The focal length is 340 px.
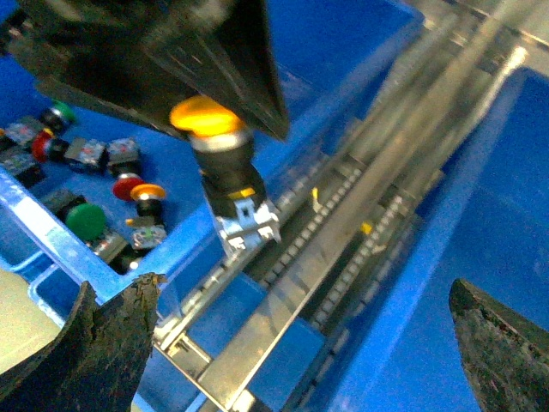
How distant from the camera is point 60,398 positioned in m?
0.061

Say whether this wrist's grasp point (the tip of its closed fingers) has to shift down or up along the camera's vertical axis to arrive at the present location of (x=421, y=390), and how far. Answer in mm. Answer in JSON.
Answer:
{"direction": "down", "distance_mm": 141}

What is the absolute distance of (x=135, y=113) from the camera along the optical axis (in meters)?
0.140

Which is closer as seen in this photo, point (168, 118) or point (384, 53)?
point (168, 118)

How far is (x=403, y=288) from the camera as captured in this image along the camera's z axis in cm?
22.1

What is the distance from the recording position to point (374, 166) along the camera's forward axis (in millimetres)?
475

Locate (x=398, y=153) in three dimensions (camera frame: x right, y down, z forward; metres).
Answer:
(0.180, -0.083, 0.495)

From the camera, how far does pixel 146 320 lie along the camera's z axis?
0.299 ft

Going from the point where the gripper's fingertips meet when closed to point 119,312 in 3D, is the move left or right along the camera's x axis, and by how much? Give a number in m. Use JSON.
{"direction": "left", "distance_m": 0.044}

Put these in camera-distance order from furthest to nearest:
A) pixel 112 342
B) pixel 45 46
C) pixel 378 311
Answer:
pixel 378 311 → pixel 45 46 → pixel 112 342

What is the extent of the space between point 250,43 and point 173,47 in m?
0.035

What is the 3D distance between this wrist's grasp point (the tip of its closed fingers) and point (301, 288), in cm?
26.7

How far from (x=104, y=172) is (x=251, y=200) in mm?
326

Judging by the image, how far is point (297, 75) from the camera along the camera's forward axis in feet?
1.816

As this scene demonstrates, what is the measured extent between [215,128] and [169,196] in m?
0.295

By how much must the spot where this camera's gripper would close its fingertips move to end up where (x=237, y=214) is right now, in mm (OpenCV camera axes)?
(-25, -21, 57)

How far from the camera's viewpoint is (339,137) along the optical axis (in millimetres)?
494

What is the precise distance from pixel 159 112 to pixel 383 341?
0.570ft

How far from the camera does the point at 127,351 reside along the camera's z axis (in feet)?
0.270

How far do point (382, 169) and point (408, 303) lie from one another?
293 mm

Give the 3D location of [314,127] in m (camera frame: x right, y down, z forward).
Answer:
(0.034, -0.070, 0.290)

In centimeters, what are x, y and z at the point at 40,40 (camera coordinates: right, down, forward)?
(-8.3, -6.0, 12.0)

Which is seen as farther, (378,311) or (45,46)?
(378,311)

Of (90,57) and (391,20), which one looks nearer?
(90,57)

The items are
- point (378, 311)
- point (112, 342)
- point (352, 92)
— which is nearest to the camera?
point (112, 342)

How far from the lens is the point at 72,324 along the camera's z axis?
0.241 ft

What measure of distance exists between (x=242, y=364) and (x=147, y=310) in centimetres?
24.8
